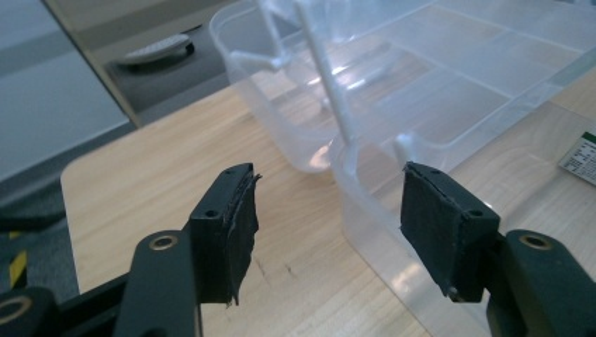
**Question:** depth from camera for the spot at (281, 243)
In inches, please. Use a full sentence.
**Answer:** The estimated depth of the spot at (281, 243) from the camera is 11.4 in.

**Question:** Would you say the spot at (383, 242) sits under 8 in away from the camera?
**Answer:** No

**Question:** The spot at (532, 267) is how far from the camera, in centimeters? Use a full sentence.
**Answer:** From where the picture was taken, the spot at (532, 267) is about 5.7 cm away.

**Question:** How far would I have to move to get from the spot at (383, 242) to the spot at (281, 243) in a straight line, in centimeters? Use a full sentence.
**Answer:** The distance from the spot at (383, 242) to the spot at (281, 243) is 9.4 cm.

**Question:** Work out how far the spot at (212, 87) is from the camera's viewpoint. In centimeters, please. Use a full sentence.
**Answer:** The spot at (212, 87) lies at roughly 155.8 cm from the camera.

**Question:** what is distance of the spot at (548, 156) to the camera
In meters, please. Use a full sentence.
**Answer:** Seen from the camera, the spot at (548, 156) lies at a depth of 0.313 m.

